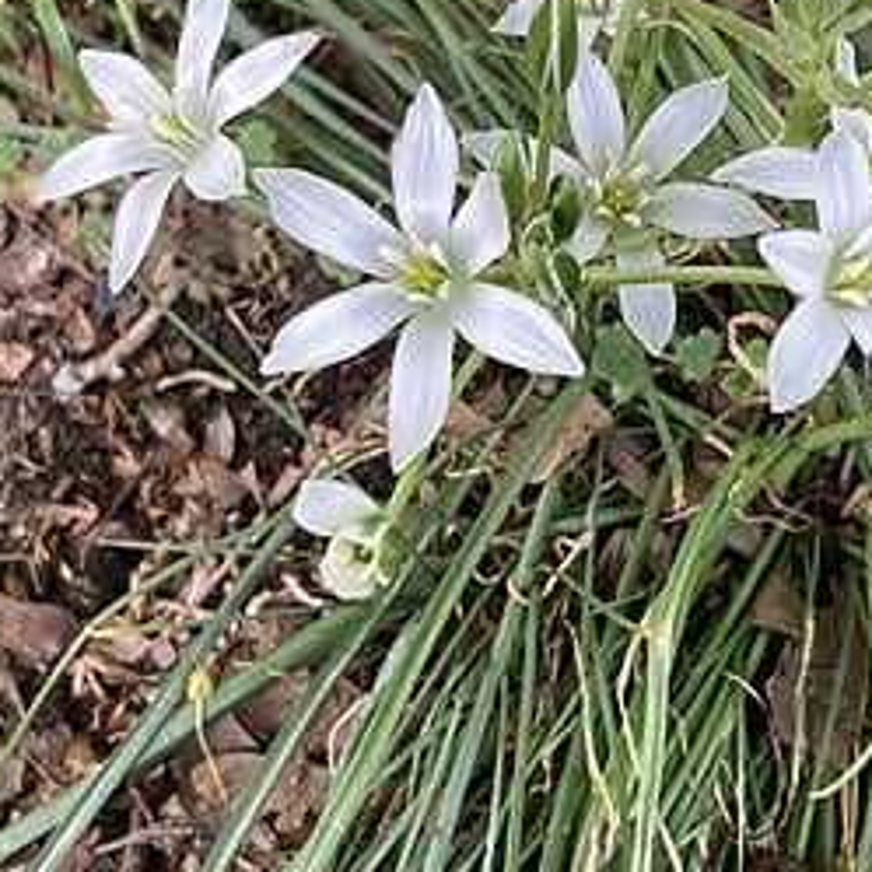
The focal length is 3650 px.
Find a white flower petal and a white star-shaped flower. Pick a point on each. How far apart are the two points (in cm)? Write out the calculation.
White flower petal: at (425, 169), depth ≈ 41.5 cm
White star-shaped flower: at (411, 278), depth ≈ 41.7 cm
Gap across the image ≈ 1.2 cm
Depth gap = 41.7 - 41.5 = 0.2 cm
Straight-line distance = √(gap across the image² + depth gap²) = √(1.2² + 0.2²) = 1.2 cm
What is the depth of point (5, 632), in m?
0.526
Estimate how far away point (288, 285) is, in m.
0.551
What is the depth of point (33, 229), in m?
0.562
